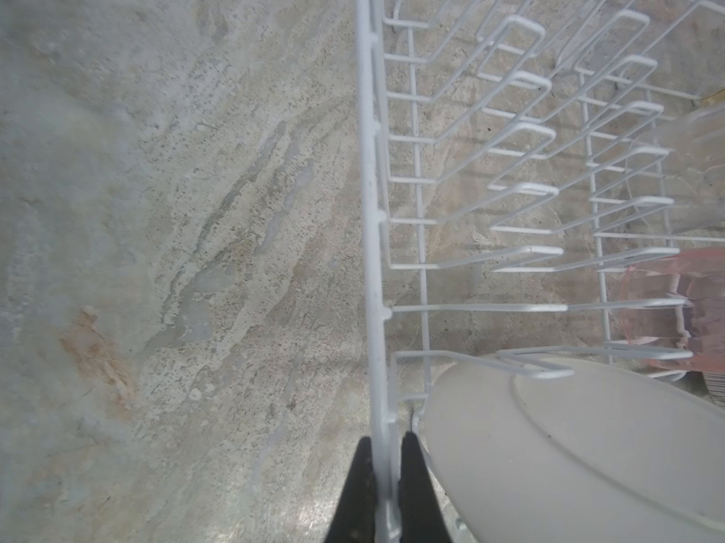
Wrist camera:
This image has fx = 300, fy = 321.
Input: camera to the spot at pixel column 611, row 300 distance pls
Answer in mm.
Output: 243 millimeters
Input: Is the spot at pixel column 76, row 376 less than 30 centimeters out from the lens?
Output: yes
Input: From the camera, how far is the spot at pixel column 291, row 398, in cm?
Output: 18.0 centimeters
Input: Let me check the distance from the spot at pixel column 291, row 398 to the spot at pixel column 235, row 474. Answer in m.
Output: 0.046 meters
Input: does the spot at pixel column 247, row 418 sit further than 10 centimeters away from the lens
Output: yes
